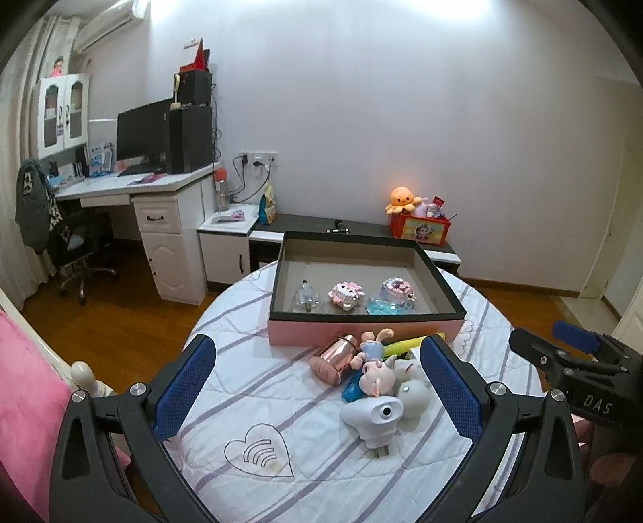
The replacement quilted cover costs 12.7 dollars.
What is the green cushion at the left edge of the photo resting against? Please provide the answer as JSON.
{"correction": "The cushion at the left edge is pink, not green.", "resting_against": "a white frame"}
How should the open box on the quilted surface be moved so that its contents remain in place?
The box should be kept level and supported on opposite sides so that the small items inside do not slide or tip over.
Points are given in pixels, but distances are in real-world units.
Pixel 166,265 and pixel 244,186: distance?
26.5 inches
Find the real distance, not the image one, between pixel 353,96 and the counter near 248,386.
56.6 inches
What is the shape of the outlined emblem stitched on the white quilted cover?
The outlined emblem is heart-shaped.
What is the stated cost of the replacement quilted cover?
The replacement quilted cover costs 12.7 dollars.
camera to the counter near 248,386 distance pls
10.0 inches
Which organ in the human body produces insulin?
The pancreas
